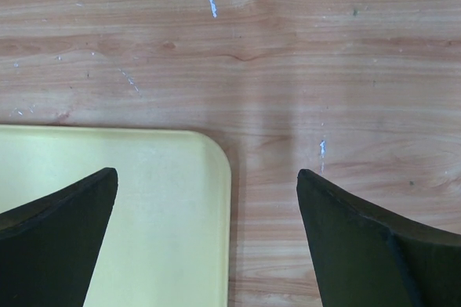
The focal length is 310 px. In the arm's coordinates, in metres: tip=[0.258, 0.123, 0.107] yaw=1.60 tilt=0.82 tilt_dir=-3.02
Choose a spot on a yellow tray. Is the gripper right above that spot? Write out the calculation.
Yellow tray: pixel (161, 276)
Going straight down, the gripper lands at: (222, 156)
Error right in the picture ≈ -0.051 m
Error up in the picture ≈ -0.102 m
Picture right, in the arm's axes = (cos(yaw), sin(yaw)) = (cos(1.60), sin(1.60)) = (-0.029, 1.000)
Picture up, in the arm's axes = (-sin(yaw), cos(yaw)) = (-1.000, -0.029)
Move = error right × picture right + error up × picture up = -0.051 × (-0.029, 1.000) + (-0.102) × (-1.000, -0.029) = (0.103, -0.048) m
New position = tip + move = (0.258, 0.123) + (0.103, -0.048) = (0.361, 0.075) m
Distance to move = √(0.103² + (-0.048)²) = 0.114 m
Lined up (within 0.02 m)? 0.114 ≥ 0.02, so no
